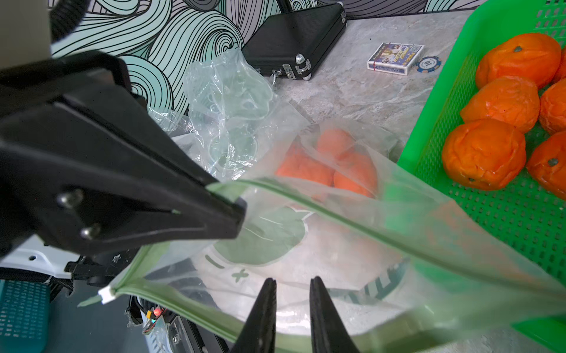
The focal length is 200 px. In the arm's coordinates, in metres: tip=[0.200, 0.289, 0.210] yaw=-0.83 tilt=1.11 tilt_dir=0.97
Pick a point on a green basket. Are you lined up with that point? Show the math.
Green basket: pixel (521, 214)
Where the gripper would land if it went straight down: (355, 309)
Error right in the image ~ 0.199 m
Error up in the image ~ 0.084 m
Image right, in the arm's axes = (cos(yaw), sin(yaw)) = (cos(-0.83), sin(-0.83)) = (0.675, -0.738)
Image up, in the arm's axes = (-sin(yaw), cos(yaw)) = (0.738, 0.675)
Move = error right * image right + error up * image up = 0.199 * (0.675, -0.738) + 0.084 * (0.738, 0.675) = (0.196, -0.090) m
Target = tip + move = (0.200, 0.289) + (0.196, -0.090) = (0.396, 0.199) m
Length of the move = sqrt(0.196**2 + (-0.090)**2) = 0.216 m
Lined up (within 0.02 m)? 0.216 >= 0.02, so no
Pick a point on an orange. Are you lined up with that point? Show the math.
Orange: pixel (484, 155)
Where the gripper would land if it went straight down: (355, 309)
Error right in the image ~ 0.170 m
Error up in the image ~ 0.131 m
Image right, in the arm's axes = (cos(yaw), sin(yaw)) = (cos(-0.83), sin(-0.83)) = (0.675, -0.738)
Image up, in the arm's axes = (-sin(yaw), cos(yaw)) = (0.738, 0.675)
Move = error right * image right + error up * image up = 0.170 * (0.675, -0.738) + 0.131 * (0.738, 0.675) = (0.211, -0.037) m
Target = tip + move = (0.200, 0.289) + (0.211, -0.037) = (0.411, 0.252) m
Length of the move = sqrt(0.211**2 + (-0.037)**2) = 0.214 m
Lined up (within 0.02 m)? 0.214 >= 0.02, so no
